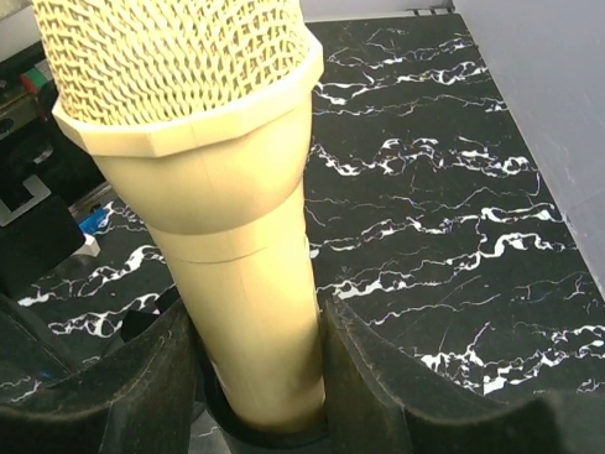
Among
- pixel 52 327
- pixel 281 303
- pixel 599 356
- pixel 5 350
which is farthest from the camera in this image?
pixel 599 356

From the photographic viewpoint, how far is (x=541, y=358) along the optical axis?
0.551 metres

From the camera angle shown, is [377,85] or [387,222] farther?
[377,85]

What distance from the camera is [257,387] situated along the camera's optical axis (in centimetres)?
12.9

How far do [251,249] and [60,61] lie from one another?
0.047m

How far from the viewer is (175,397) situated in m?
0.111

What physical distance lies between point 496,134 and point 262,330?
0.647 meters

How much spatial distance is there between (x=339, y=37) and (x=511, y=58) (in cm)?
23.9

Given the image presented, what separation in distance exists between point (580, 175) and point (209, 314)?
62.6cm

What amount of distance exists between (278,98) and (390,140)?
584 mm

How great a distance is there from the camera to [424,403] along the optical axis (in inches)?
2.80

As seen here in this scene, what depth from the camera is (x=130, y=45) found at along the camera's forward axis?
71 mm

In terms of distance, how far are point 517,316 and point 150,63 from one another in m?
0.578

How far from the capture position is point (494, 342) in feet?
1.795

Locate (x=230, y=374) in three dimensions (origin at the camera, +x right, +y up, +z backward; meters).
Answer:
(-0.019, -0.040, -0.129)

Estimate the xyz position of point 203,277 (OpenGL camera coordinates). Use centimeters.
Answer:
(-2.1, -1.1, -10.1)

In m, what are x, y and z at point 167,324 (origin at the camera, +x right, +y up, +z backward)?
(-0.033, -0.024, -0.114)

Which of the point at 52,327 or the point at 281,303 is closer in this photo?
the point at 281,303

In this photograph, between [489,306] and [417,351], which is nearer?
[417,351]

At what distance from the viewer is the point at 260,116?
7.7cm

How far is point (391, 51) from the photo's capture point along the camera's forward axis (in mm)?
712

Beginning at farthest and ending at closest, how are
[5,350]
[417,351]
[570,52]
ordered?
[570,52], [417,351], [5,350]

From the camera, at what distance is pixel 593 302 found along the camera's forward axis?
0.595 meters
